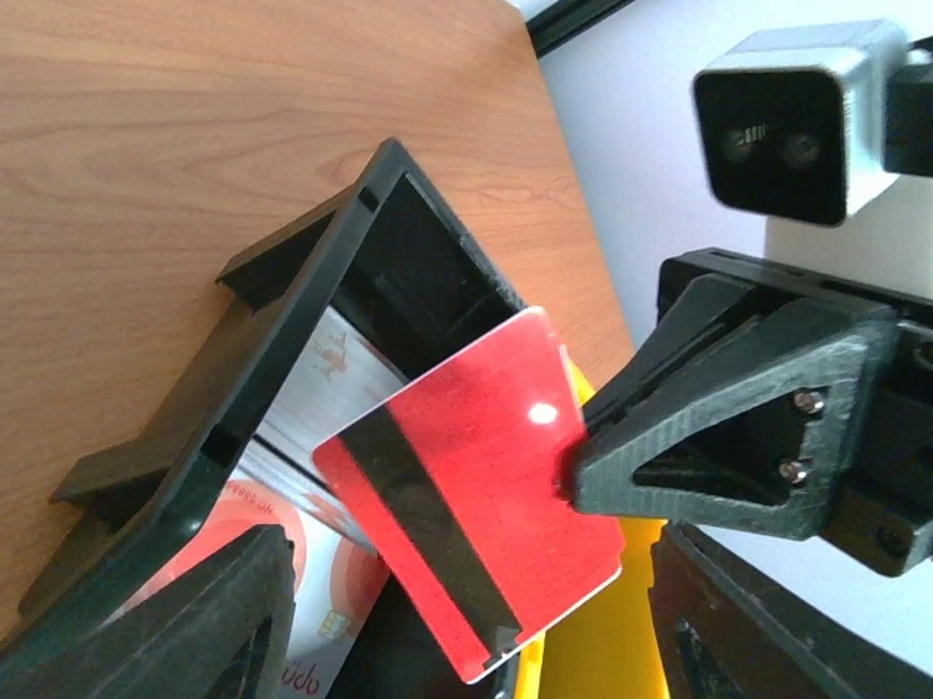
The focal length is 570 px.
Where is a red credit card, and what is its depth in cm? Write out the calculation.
Location: (448, 474)
Endpoints: (391, 567), (586, 434)
Span in the image = √((586 - 391)² + (567 - 434)²) = 236 px
True span ≈ 5.4 cm
Depth = focal length × true span / span in the image = 570 × 5.4 / 236 = 13.0 cm
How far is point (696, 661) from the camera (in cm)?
8.1
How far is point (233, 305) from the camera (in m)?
0.215
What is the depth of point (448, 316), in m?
0.240
